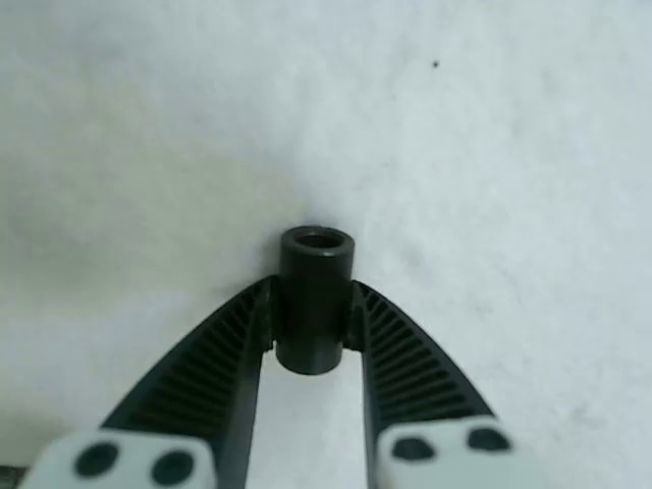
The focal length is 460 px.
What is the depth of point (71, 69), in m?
0.12
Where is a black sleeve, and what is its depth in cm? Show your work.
Location: (316, 273)
Edge pixels: (282, 298), (349, 301)
Size in pixels = √((349 − 282)² + (301 − 298)²) = 67 px
Real size ≈ 1.9 cm
Depth = focal length × real size ÷ size in pixels = 460 × 1.9 ÷ 67 = 13.0 cm
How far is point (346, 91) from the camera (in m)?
0.13
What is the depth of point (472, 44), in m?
0.13
